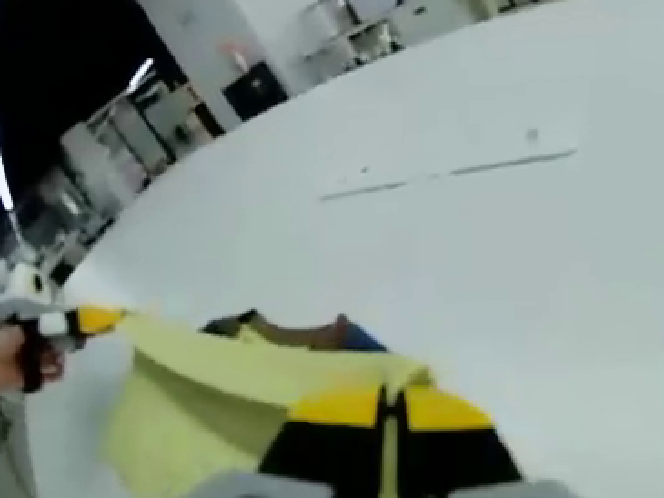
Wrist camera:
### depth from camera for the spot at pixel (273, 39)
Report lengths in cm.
246.2

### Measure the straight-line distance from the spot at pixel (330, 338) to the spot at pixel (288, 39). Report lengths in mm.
2816

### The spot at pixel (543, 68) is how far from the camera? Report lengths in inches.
15.0

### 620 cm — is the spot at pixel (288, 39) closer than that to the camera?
yes

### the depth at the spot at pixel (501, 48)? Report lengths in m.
0.510

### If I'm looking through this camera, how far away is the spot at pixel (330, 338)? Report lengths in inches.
10.1

